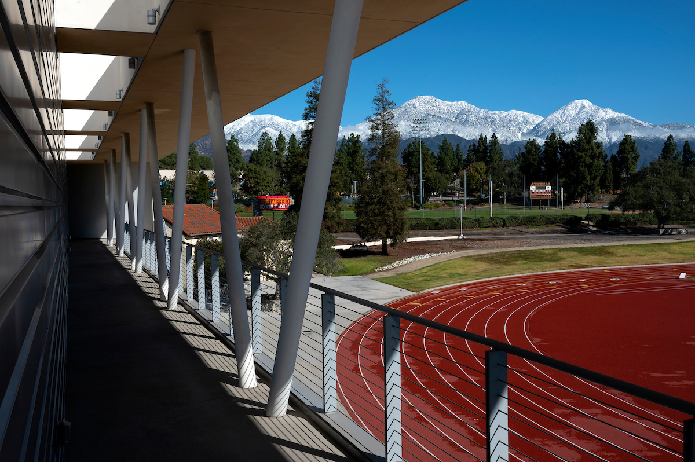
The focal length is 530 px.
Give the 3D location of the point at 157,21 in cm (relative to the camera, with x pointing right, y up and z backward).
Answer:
(-194, 215, -540)

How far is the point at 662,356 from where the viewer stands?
658 inches

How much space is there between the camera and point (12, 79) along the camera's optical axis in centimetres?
76

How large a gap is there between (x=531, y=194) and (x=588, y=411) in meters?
57.2

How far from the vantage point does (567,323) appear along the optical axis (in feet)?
66.0

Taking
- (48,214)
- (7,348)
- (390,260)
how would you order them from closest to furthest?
(7,348) → (48,214) → (390,260)

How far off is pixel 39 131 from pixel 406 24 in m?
4.34

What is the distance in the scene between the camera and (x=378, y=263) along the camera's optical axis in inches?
1342

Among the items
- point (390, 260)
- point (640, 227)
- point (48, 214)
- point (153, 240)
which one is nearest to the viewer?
point (48, 214)

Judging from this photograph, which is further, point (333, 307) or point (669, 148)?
point (669, 148)

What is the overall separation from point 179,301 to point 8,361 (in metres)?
7.80

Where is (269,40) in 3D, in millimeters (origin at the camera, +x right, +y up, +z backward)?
(-844, 2046, -5684)

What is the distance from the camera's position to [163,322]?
22.1ft

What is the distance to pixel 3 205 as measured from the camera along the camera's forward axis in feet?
1.90

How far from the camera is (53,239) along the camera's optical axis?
88.7 inches

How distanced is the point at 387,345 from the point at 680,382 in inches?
588

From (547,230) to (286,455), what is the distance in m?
51.2

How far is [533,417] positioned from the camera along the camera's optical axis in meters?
11.4

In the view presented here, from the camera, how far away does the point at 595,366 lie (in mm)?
15695

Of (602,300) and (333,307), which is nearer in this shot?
(333,307)

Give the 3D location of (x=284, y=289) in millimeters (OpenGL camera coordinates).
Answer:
(-498, -462, -4191)

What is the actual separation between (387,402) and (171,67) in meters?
5.68
